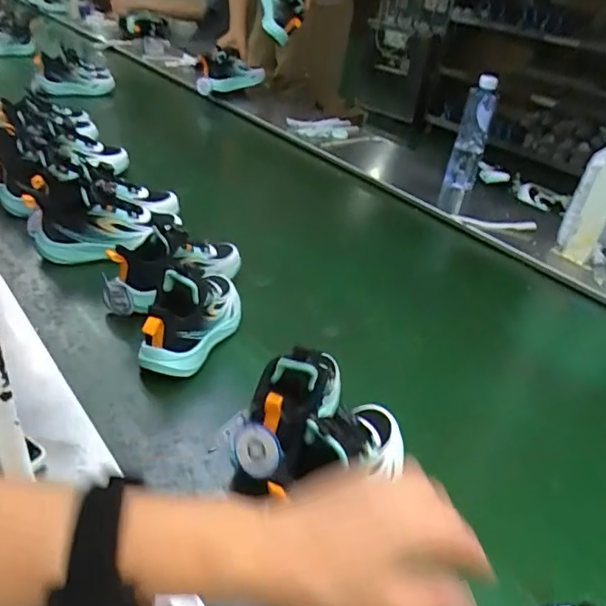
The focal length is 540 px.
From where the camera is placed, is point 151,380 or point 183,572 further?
point 151,380

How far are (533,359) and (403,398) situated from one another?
243 millimetres

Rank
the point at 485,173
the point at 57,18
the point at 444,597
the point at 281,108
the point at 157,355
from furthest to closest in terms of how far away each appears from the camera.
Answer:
the point at 57,18
the point at 485,173
the point at 281,108
the point at 157,355
the point at 444,597

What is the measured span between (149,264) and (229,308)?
0.123m

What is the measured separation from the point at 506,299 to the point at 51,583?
877mm

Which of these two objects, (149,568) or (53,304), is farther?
(53,304)

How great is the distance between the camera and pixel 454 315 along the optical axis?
101.9 cm

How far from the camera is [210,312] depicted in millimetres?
656

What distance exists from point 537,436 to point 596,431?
0.295 feet

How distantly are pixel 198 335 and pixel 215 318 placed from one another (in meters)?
0.043

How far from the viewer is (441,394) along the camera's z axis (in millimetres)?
1016

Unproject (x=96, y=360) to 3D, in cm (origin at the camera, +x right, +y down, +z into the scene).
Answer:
(-24.9, 7.0, 65.5)

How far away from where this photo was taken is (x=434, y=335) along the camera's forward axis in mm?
1032

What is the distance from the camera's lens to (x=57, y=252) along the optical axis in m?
0.797

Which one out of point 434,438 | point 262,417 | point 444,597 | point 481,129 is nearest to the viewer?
point 444,597

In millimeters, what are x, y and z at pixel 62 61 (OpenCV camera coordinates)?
(-632, -634, 1421)

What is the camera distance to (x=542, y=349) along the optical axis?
94.0cm

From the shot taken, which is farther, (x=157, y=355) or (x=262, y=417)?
(x=157, y=355)

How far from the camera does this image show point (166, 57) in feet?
6.891

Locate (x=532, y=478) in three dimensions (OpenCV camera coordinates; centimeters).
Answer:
(38.5, 29.4, 90.8)

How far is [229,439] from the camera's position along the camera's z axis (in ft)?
1.571

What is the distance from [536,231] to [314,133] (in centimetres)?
64.4

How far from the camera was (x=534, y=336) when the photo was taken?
0.944 meters
